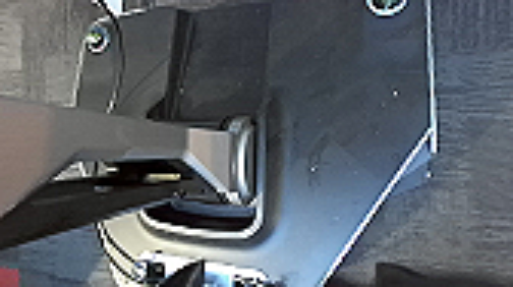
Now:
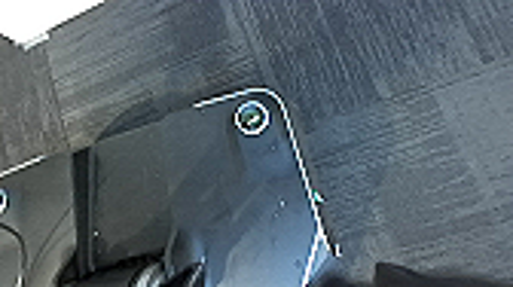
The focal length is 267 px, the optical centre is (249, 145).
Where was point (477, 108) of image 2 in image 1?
out of view
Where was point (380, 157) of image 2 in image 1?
[487, 110]
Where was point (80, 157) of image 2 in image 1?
[183, 16]
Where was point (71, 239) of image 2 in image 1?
[161, 88]
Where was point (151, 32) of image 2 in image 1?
out of view
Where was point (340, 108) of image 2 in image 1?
[459, 46]
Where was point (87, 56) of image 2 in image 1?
out of view
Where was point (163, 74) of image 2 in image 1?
out of view
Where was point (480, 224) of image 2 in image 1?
out of view
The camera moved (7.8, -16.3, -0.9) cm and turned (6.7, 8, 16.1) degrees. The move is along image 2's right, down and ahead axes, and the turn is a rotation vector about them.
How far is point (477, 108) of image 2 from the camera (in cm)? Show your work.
Match in image 1: out of view, so can't triangulate
Depth by eye ≈ 63.0 cm
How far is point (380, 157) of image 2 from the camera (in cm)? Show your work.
Match in image 1: (487, 110)
Lens distortion: small
With the camera's turn undone = (487, 110) rotated by (-6.7, -8, -16.1) degrees = (412, 91)
Parallax in y = 91 - 157 = -66 px
Pixels from centre = 91 - 145 = -54 px
Depth = (focal length · move down - pixels from centre · move ahead) / parallax = (267 · (-16.3) - (-54) · (-0.9)) / (-66) = (-4352.1 - 48.6) / (-66) = -4400.7 / (-66) = 66.7 cm
